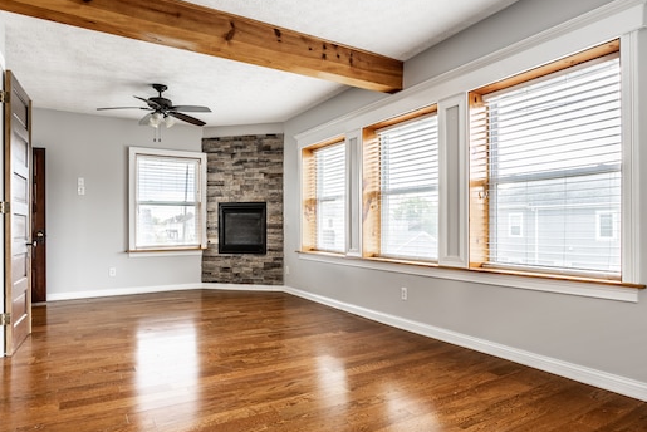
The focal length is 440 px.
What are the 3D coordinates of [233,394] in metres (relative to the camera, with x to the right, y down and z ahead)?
(-0.54, 1.07, 2.61)

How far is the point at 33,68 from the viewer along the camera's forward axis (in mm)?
4564

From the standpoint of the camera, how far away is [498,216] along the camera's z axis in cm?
349

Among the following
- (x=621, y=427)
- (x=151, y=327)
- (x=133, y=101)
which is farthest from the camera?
(x=133, y=101)

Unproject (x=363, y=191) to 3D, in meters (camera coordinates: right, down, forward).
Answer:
(0.45, -0.27, 4.94)

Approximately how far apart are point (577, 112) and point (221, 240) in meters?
5.33

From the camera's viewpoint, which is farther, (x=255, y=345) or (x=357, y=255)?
(x=357, y=255)

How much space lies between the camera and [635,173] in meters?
2.50

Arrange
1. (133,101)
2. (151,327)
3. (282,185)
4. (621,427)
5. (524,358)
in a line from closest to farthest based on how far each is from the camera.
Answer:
(621,427), (524,358), (151,327), (133,101), (282,185)

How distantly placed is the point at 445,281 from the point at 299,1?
8.32 ft

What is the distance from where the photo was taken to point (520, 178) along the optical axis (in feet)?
10.7

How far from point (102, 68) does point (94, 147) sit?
83.3 inches

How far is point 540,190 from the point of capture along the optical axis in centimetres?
316

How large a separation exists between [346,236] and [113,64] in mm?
3023

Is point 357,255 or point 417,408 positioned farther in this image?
point 357,255

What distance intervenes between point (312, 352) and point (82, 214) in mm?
4415

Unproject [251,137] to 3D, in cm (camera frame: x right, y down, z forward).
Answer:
(-110, -121, 690)

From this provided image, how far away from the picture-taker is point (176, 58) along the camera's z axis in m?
4.29

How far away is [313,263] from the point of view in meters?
5.98

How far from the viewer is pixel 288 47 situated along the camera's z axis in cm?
370

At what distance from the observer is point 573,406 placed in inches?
93.7

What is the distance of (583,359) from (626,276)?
61cm
